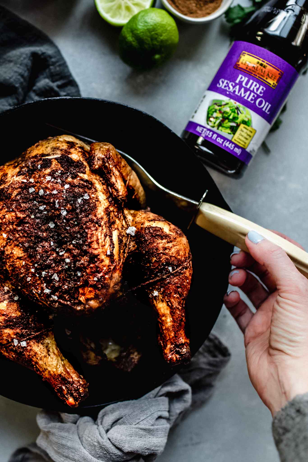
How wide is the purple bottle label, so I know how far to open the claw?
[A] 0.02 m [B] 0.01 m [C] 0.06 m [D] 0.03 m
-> [C] 0.06 m
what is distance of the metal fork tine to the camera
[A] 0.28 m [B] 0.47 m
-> [B] 0.47 m
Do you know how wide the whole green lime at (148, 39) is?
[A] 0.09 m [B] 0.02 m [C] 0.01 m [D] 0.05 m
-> [D] 0.05 m
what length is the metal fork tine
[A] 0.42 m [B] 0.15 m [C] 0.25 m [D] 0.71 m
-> [B] 0.15 m
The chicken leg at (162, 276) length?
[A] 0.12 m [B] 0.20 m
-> [A] 0.12 m
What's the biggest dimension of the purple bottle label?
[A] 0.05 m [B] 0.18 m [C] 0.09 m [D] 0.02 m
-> [C] 0.09 m
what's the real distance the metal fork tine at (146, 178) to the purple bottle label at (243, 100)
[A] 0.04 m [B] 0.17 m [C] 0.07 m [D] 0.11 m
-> [D] 0.11 m
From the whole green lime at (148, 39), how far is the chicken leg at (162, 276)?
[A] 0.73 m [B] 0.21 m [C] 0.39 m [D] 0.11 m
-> [B] 0.21 m
